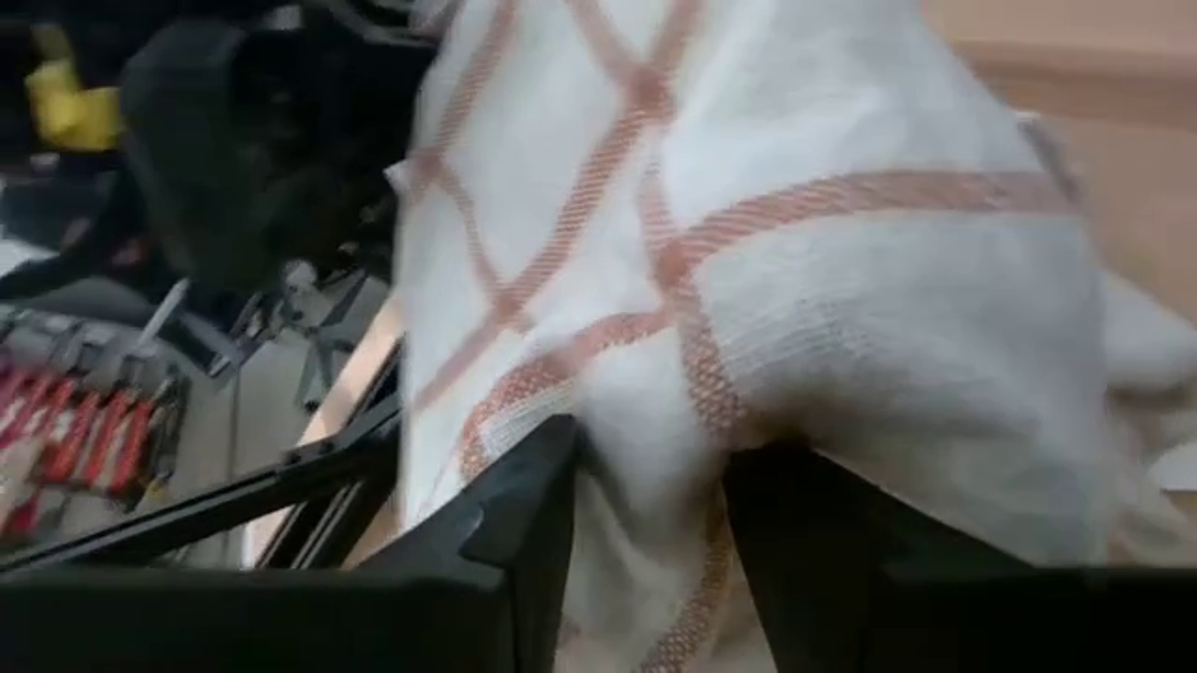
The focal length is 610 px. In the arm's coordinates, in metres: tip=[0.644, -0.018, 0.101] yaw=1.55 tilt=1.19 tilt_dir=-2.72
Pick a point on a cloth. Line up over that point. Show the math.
Cloth: pixel (745, 249)
Spot straight below the gripper: (653, 439)
Gap right in the image ≈ 0.035 m
Gap up in the image ≈ 0.010 m
Image right, in the arm's axes = (cos(yaw), sin(yaw)) = (cos(1.55), sin(1.55)) = (0.021, 1.000)
Image up, in the arm's axes = (-sin(yaw), cos(yaw)) = (-1.000, 0.021)
Move = gap right × image right + gap up × image up = 0.035 × (0.021, 1.000) + 0.010 × (-1.000, 0.021) = (-0.009, 0.035) m
Target = tip + move = (0.644, -0.018) + (-0.009, 0.035) = (0.635, 0.017) m
Length of the move = √((-0.009)² + 0.035²) = 0.036 m
Lined up before the move (within 0.02 m)? 0.036 ≥ 0.02, so no
